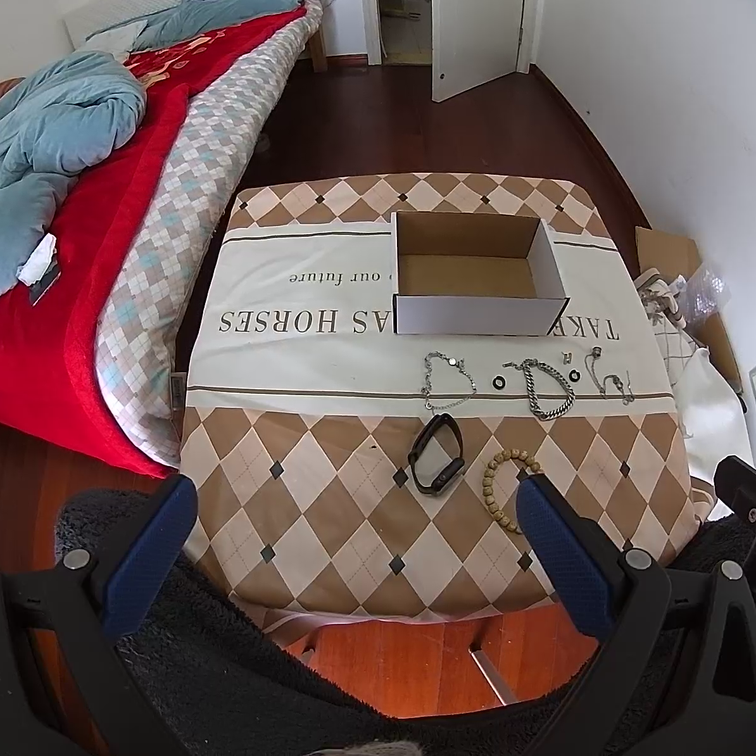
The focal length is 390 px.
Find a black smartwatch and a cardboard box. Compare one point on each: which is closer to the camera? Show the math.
Black smartwatch: at (445, 420), depth ~ 36.6 cm
Cardboard box: at (674, 254), depth ~ 70.4 cm
Depths: 36.6 < 70.4
Answer: black smartwatch
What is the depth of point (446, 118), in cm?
139.0
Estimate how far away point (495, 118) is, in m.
1.381
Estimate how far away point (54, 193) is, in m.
0.540
